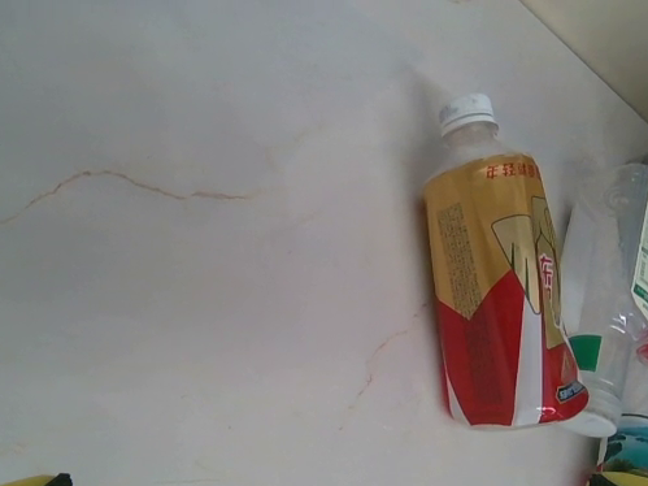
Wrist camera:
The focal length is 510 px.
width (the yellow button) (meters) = Can't see any yellow button.
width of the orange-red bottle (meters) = 0.07
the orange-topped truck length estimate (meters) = Can't see any orange-topped truck.
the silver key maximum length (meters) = Not visible.
